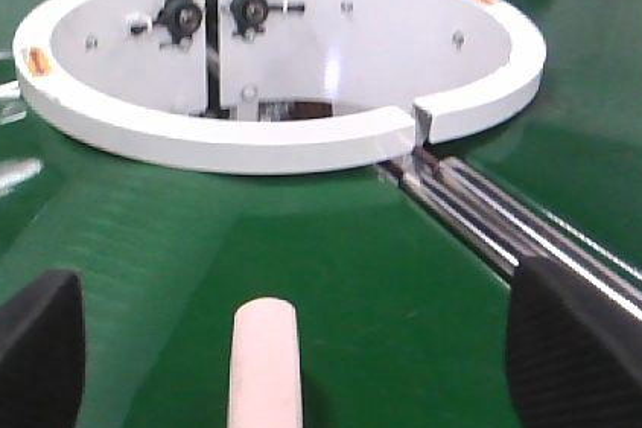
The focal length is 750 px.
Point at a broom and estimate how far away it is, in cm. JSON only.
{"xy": [265, 407], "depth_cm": 38.6}
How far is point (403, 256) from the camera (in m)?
0.596
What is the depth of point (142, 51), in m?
1.090
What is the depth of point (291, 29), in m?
1.199
